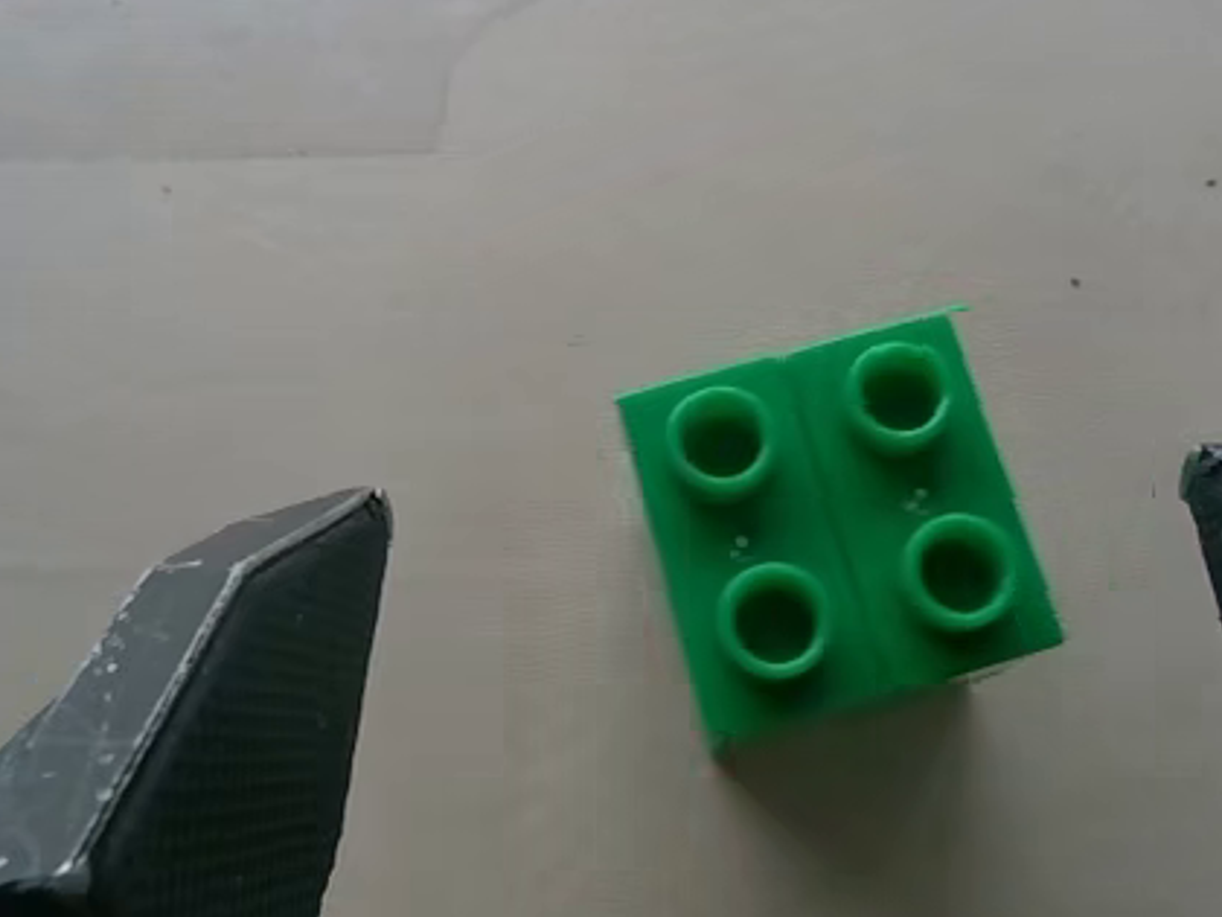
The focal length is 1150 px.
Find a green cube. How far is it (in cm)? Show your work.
Pixel: (827, 493)
Opposite edges: (791, 354), (888, 699)
Size in the image = √((888 - 791)² + (699 - 354)²) = 358 px
Physical size ≈ 3.4 cm
Depth = focal length · physical size / size in the image = 1150 · 3.4 / 358 = 10.9 cm
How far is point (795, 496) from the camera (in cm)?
10.8
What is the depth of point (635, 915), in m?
0.124
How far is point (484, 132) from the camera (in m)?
0.163
